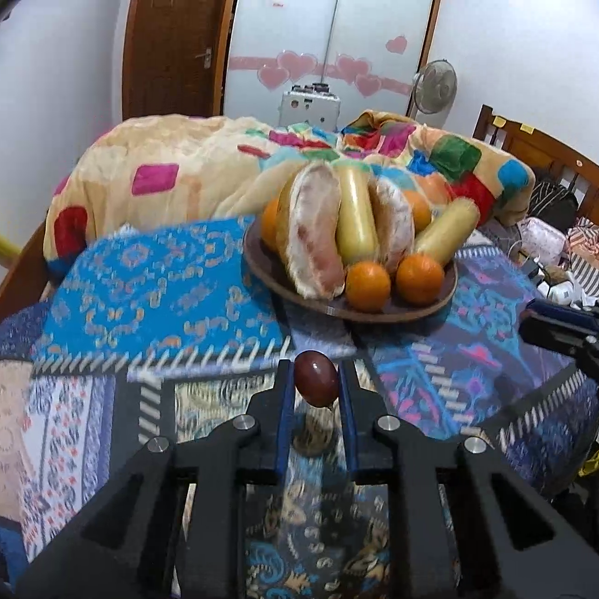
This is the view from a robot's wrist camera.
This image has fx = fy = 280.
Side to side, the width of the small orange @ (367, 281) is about 3 cm.
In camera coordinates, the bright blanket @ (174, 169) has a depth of 45 cm.
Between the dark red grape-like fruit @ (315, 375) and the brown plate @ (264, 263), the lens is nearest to the dark red grape-like fruit.
